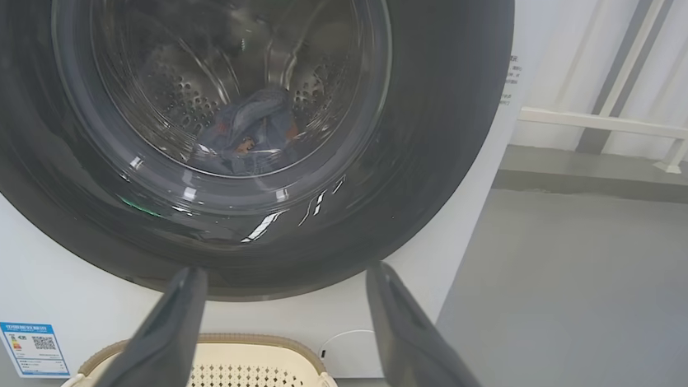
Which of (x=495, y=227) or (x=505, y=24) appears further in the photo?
(x=495, y=227)

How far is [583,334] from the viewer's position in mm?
813

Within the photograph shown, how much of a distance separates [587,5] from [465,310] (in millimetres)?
1032

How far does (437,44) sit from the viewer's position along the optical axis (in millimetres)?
343

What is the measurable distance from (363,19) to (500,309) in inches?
26.84

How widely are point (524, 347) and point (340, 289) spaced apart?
439 mm

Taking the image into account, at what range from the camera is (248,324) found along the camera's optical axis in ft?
1.674

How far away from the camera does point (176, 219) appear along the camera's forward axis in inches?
15.86

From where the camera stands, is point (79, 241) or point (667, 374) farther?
point (667, 374)

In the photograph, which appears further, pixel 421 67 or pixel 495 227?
pixel 495 227

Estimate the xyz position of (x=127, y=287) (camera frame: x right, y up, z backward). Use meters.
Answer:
(-0.256, -0.112, -0.448)

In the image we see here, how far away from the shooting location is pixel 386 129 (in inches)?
15.08

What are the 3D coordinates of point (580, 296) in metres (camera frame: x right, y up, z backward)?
(0.508, -0.224, -0.917)

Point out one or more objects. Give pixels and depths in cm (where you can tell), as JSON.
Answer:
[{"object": "blue label", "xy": [34, 348], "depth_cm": 47.8}, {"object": "clothes", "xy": [252, 133]}]

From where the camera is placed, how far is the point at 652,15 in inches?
47.77

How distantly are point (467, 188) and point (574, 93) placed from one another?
3.783ft

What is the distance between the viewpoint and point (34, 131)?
331 mm

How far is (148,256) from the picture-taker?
15.57 inches
